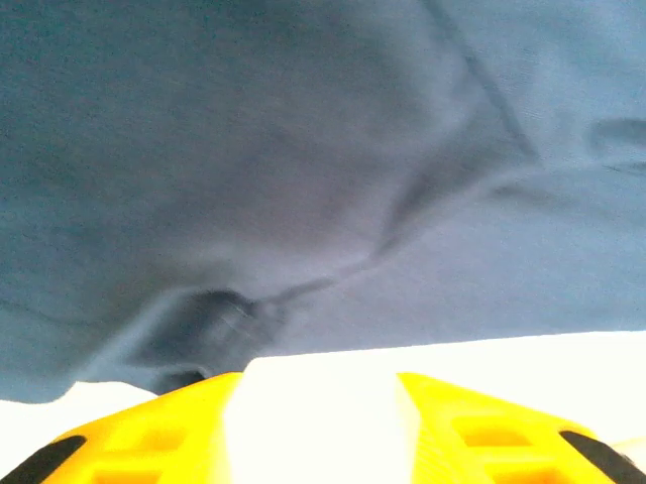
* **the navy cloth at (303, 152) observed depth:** 11.5 cm
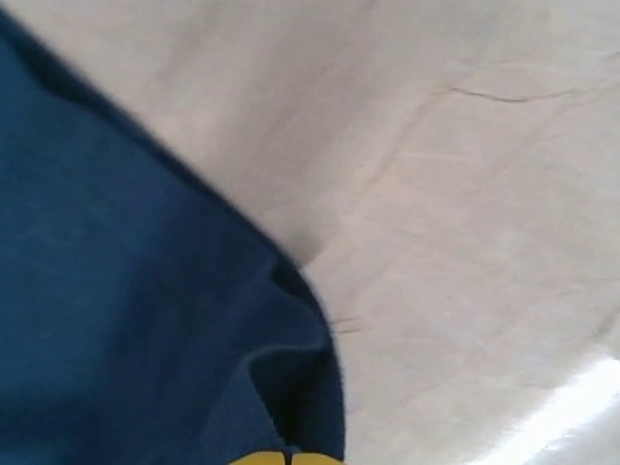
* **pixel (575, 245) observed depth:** 15.5 cm
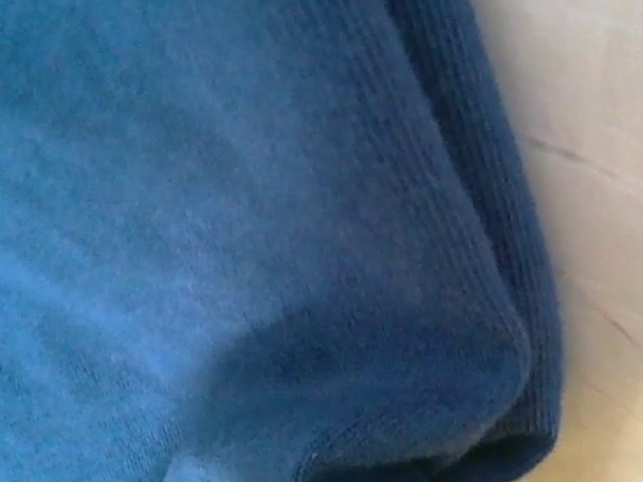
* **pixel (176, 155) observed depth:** 7.2 cm
